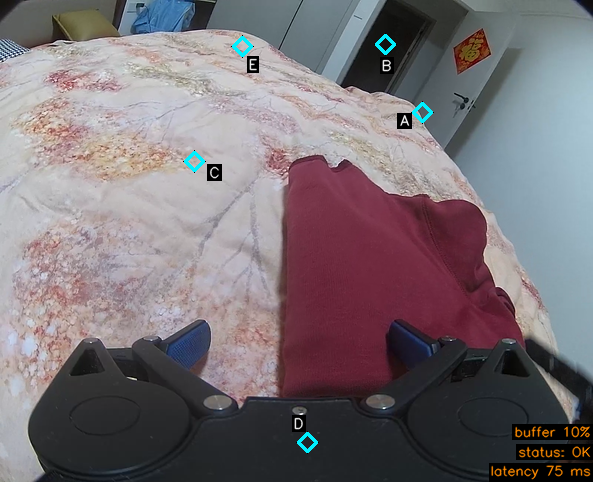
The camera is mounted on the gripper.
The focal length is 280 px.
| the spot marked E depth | 110.8cm |
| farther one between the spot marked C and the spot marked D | the spot marked C |
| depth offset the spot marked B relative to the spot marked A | 84.7cm |
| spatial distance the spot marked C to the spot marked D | 29.9cm |
